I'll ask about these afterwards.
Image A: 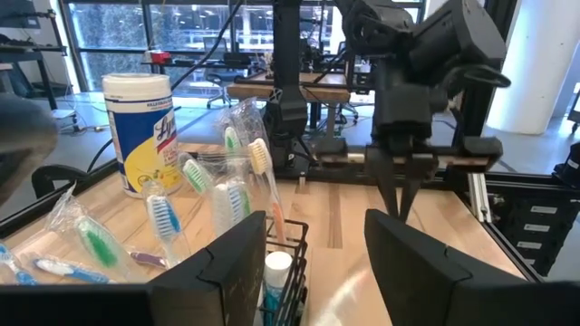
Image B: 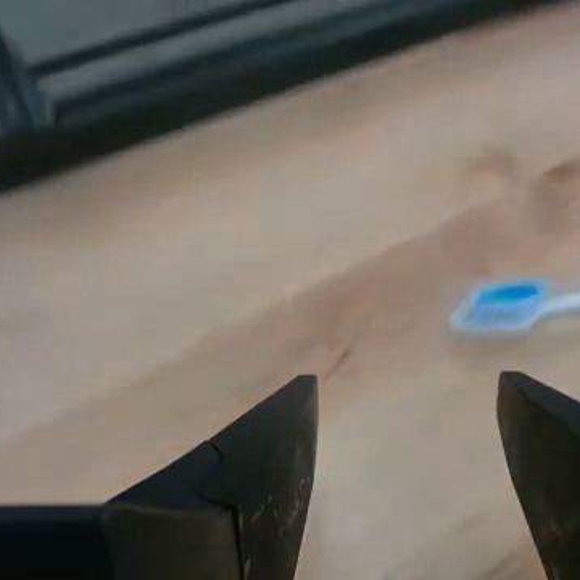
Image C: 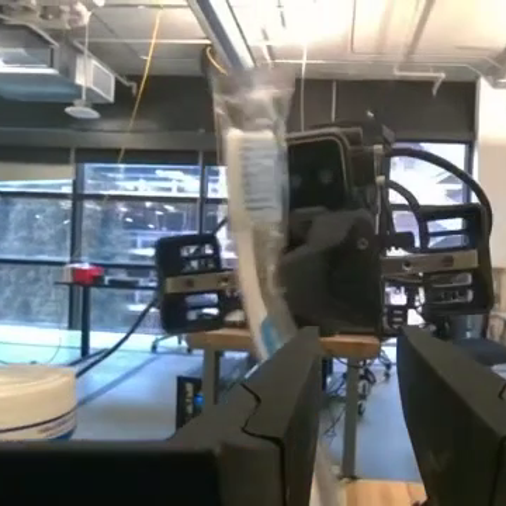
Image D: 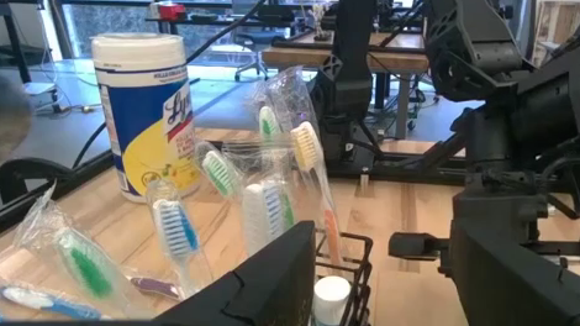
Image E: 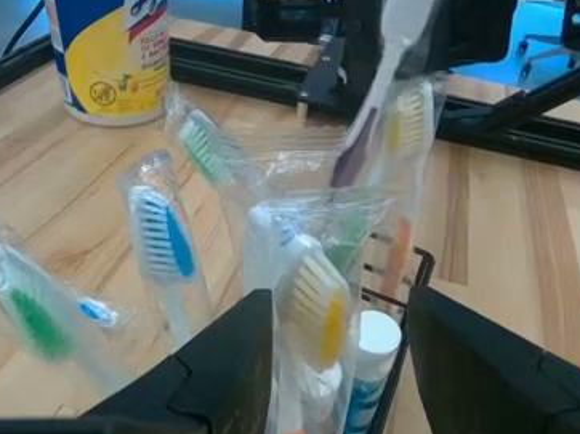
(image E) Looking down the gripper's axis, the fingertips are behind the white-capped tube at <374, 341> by 85mm.
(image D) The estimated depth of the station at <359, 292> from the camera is 277mm.
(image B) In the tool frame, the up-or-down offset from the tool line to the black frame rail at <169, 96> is 59mm up.
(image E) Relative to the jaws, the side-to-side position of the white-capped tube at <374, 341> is 21mm to the right.
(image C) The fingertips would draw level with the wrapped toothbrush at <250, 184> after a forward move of 51mm.
